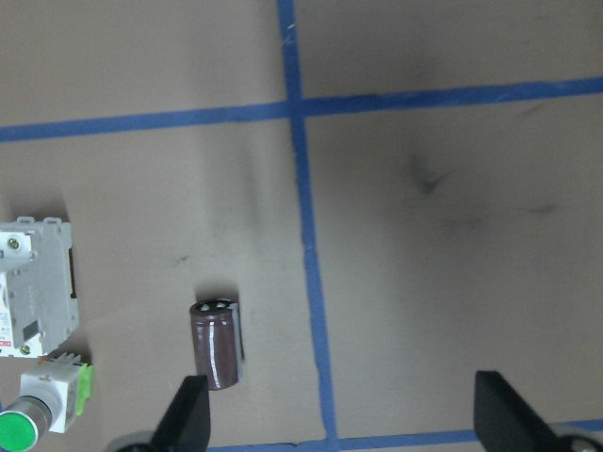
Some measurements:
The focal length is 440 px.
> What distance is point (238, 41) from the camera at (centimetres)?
26.2 centimetres
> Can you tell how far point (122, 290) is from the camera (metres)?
0.293 metres
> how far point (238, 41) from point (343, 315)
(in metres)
0.187 metres
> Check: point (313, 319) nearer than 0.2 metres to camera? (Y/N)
N
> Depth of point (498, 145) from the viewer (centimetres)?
27.1 centimetres
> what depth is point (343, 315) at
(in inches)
11.6 inches
